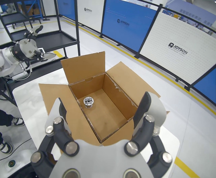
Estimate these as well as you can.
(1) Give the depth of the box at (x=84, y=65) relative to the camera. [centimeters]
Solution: It's about 40.5 cm away.
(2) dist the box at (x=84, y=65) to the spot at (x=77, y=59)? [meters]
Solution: Straight line: 0.049 m.
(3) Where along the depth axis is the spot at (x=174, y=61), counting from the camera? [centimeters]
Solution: Around 179.2 cm.
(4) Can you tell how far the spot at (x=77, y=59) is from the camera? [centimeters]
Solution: I'd say 36.6 cm.
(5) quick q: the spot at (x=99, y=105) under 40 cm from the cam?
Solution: no
